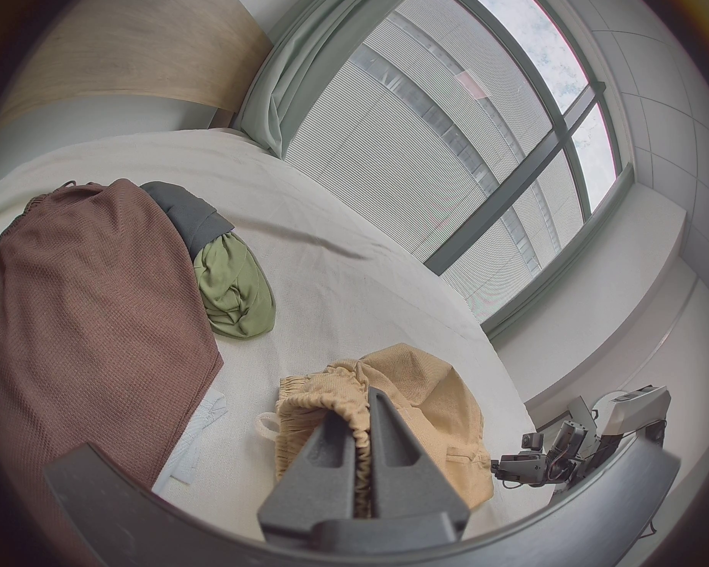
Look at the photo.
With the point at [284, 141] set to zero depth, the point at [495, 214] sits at 13.1 inches.
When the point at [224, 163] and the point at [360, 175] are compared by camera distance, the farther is the point at [360, 175].
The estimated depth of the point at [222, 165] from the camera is 17.0 inches.
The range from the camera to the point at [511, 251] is 55.2 inches.
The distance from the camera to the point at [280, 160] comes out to 34.2 inches.
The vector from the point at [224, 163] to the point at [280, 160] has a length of 19.8 inches.
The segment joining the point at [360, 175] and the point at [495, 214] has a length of 38.4 inches.
